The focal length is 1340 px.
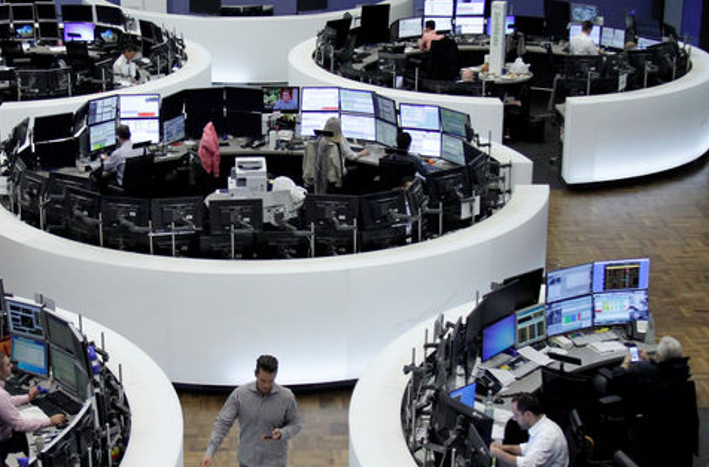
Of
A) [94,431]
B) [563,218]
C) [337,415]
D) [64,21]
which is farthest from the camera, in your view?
[64,21]

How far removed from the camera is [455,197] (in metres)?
10.8

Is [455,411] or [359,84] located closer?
[455,411]

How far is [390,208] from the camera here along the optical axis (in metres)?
10.2

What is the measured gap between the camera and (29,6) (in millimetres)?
18068

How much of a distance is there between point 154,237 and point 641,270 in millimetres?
3519

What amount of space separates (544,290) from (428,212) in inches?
56.3

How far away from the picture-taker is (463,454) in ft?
23.2

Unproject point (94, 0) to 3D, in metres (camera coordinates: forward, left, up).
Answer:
(19.17, 3.76, 3.37)

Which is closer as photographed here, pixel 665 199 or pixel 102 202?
pixel 102 202

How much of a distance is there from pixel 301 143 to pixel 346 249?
11.3ft

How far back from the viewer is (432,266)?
1001 centimetres

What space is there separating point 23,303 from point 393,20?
11651 millimetres

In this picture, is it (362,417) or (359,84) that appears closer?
(362,417)

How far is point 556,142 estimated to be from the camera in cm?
1614

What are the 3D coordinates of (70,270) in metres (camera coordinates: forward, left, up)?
(9.77, 2.09, -0.28)

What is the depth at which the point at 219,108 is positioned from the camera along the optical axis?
1339 cm

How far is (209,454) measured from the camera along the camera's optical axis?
23.8ft

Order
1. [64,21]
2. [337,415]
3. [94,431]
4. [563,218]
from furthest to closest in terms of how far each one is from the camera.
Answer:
[64,21] → [563,218] → [337,415] → [94,431]

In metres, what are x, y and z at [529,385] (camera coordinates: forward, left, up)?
(8.63, -1.11, -0.96)

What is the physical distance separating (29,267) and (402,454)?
4.07 metres

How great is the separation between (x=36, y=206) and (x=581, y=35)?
836 cm

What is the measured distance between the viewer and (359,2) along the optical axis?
20176mm
